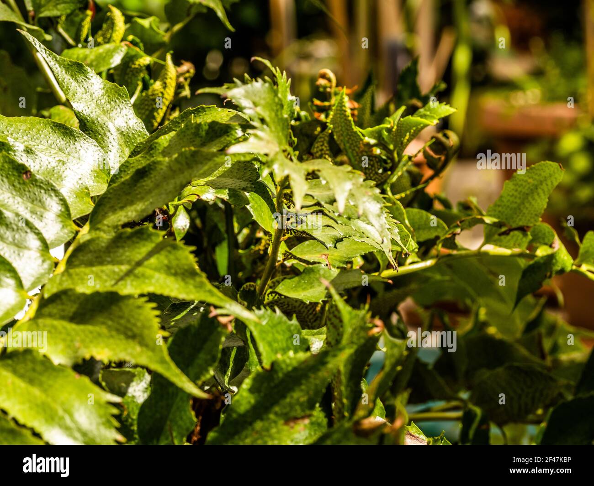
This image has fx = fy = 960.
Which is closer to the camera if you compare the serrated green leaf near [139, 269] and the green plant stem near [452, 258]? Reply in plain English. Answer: The serrated green leaf is nearer the lens.
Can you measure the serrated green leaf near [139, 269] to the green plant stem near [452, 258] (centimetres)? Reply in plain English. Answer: Straight line: 20.3 cm.
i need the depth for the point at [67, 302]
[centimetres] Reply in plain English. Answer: Close to 36.6 cm.
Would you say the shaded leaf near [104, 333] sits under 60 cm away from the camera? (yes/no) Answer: yes
